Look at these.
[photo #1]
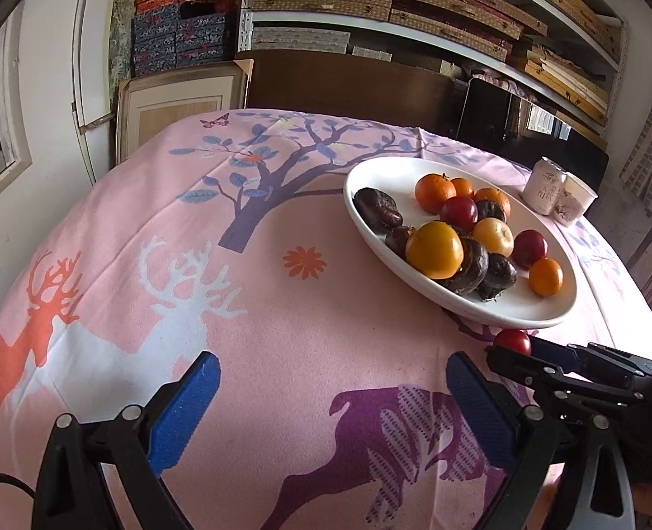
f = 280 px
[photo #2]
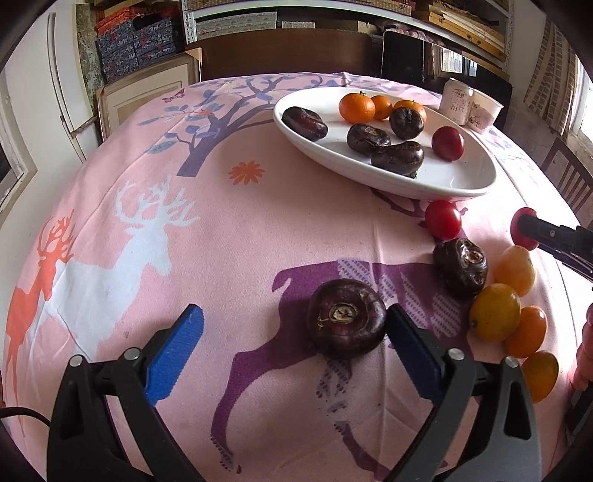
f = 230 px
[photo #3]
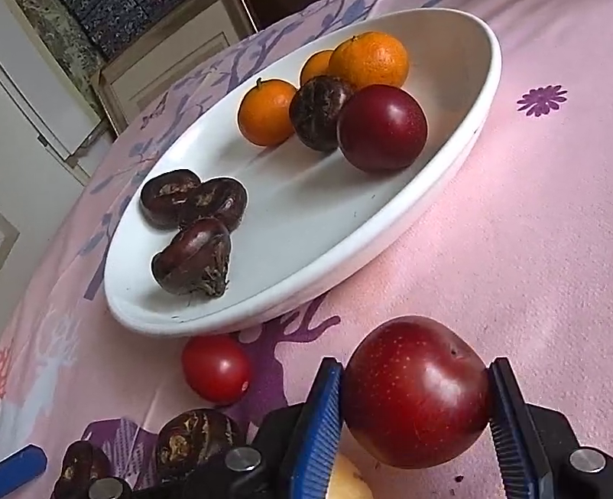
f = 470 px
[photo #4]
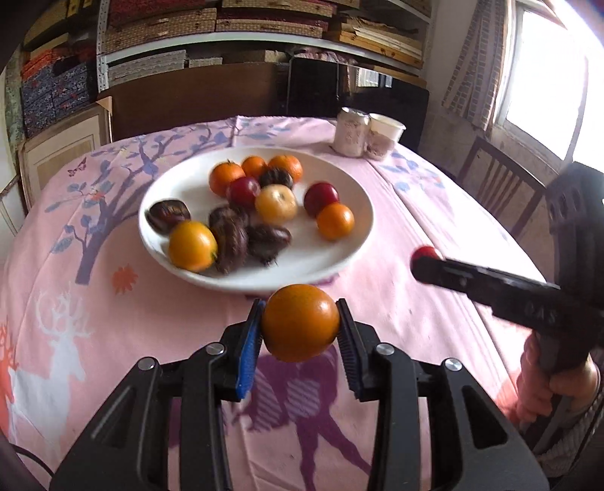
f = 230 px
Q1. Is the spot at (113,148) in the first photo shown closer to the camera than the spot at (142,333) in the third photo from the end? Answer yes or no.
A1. no

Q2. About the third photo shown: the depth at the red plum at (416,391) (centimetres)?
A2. about 10 centimeters

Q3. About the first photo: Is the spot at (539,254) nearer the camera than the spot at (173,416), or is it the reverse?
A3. the spot at (173,416)

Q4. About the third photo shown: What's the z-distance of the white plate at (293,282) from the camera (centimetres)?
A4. about 16 centimeters

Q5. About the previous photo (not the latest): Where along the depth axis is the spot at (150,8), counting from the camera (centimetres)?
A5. about 133 centimeters

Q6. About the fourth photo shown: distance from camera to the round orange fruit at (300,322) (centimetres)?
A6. about 9 centimeters

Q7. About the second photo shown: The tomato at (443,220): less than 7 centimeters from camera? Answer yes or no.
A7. no

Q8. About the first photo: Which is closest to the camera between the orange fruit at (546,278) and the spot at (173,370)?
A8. the spot at (173,370)

